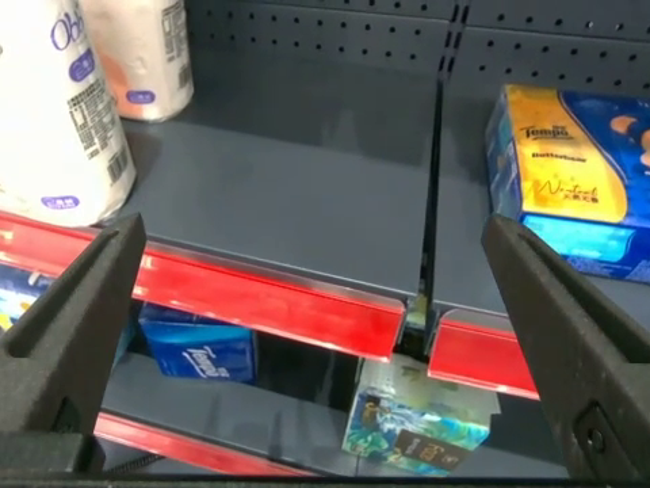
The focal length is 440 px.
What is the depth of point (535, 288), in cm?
10.2
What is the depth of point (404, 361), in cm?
47.2
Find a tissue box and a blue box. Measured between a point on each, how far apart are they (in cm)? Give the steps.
Tissue box: pixel (419, 420), depth ≈ 46.3 cm
Blue box: pixel (599, 160), depth ≈ 28.0 cm
Difference across the image ≈ 24.5 cm
Depth difference = 46.3 − 28.0 = 18.3 cm
Straight-line distance = √(difference across the image² + depth difference²) = √(24.5² + 18.3²) = 30.6 cm
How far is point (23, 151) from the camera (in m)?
0.26
